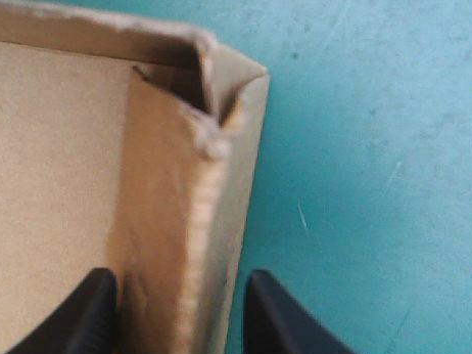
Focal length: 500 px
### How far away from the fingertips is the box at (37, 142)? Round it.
10cm

